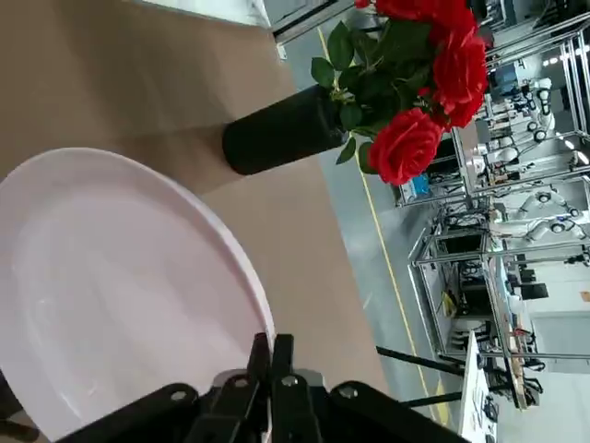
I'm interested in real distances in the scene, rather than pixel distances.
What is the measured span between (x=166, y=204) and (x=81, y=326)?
9.5cm

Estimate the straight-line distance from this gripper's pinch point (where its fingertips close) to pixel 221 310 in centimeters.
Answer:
3.3

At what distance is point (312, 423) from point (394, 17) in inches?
18.05

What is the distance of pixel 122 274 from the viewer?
180 millimetres

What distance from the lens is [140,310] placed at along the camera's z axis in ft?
0.605

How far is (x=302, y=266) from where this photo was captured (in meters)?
0.721

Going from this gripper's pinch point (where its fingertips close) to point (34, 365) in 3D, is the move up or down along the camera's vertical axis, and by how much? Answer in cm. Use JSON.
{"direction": "down", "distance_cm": 2.2}

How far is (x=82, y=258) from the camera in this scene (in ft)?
0.593

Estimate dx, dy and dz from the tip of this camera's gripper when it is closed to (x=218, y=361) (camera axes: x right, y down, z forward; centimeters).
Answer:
(-3.0, 1.4, 2.1)

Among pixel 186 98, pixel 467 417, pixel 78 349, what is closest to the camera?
pixel 78 349

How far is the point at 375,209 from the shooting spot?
3.182m

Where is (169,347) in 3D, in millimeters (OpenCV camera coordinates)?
(-66, 65, 186)

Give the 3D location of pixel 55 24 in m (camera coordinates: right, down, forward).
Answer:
(-0.267, -0.220, 0.394)

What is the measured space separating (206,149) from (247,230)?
0.146 meters

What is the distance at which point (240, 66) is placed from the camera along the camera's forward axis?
66.2cm

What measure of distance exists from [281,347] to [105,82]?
434 millimetres

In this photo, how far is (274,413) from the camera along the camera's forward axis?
0.284 ft

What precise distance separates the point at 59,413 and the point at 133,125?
0.356 metres

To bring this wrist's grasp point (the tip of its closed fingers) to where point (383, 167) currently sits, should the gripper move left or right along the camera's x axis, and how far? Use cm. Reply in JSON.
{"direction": "right", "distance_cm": 11.5}

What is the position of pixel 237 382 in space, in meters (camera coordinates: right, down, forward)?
(-0.018, 0.048, 0.106)

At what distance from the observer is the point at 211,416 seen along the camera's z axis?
0.277 feet

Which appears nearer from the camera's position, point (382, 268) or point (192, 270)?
point (192, 270)

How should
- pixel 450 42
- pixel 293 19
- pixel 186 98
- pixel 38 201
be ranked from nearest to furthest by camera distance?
pixel 38 201
pixel 450 42
pixel 186 98
pixel 293 19

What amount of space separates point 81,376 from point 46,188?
0.353 ft

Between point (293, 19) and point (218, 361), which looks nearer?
point (218, 361)

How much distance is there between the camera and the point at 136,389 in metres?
0.194

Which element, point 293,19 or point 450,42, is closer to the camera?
point 450,42
